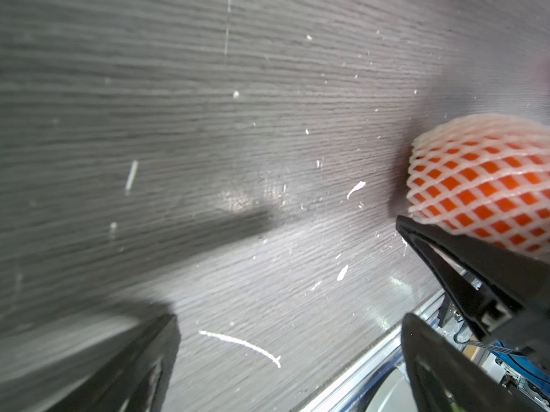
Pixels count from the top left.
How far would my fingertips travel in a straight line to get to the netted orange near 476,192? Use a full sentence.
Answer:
Measured at the fingertips, my distance to the netted orange near 476,192 is 0.120 meters.
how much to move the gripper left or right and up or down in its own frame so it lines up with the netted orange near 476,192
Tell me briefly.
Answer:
Shift 0.104 meters right and 0.034 meters up.
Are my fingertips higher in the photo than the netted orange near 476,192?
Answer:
No.
